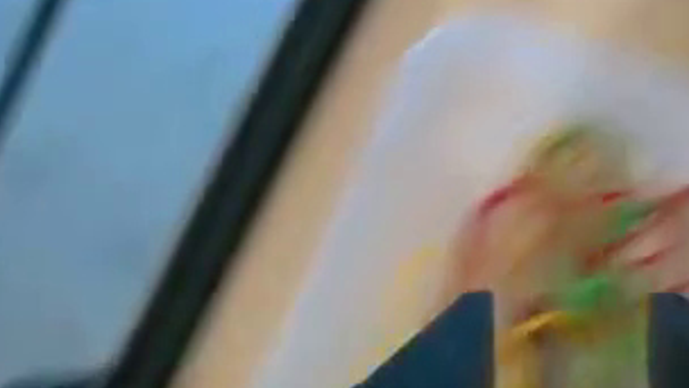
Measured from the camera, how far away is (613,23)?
265 millimetres

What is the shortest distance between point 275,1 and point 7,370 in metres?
0.892

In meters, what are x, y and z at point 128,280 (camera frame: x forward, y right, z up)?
(1.437, -0.386, -0.158)

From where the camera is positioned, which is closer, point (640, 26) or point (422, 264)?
point (640, 26)

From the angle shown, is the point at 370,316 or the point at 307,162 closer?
the point at 370,316

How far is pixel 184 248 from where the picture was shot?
1.081ft

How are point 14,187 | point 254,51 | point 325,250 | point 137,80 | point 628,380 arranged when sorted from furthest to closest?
1. point 14,187
2. point 137,80
3. point 254,51
4. point 325,250
5. point 628,380

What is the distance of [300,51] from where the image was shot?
315 millimetres

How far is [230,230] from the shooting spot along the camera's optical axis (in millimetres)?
327

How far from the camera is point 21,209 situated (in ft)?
5.209

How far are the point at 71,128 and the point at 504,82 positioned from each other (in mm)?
1392

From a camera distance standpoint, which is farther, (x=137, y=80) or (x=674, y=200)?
(x=137, y=80)

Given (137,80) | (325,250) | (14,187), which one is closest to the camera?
(325,250)

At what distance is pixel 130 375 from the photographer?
334mm

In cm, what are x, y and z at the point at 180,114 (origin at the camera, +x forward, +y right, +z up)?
(141.5, -29.0, 14.5)

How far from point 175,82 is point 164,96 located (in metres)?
0.034

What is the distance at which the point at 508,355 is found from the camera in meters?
0.258

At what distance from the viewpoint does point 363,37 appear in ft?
1.036

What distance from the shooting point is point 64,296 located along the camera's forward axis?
1.510 m

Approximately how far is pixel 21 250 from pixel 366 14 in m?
1.423

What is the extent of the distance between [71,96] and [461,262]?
140.9cm

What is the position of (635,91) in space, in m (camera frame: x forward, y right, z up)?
(0.258, 0.107, 0.038)

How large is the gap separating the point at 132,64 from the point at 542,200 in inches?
52.18
